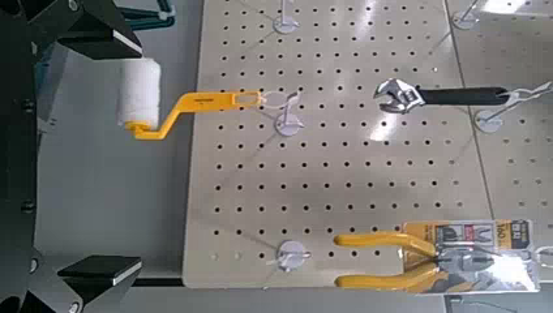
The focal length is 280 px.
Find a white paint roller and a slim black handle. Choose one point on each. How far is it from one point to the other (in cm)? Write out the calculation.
White paint roller: pixel (141, 69), depth ≈ 30.3 cm
Slim black handle: pixel (468, 95), depth ≈ 30.9 cm
Gap in the image plane ≈ 36.0 cm
Depth gap = 30.9 − 30.3 = 0.6 cm
Total distance = √(gap in the image plane² + depth gap²) = √(36.0² + 0.6²) = 36.0 cm
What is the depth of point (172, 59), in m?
0.48
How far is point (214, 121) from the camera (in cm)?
40.2
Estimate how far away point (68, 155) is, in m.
0.44
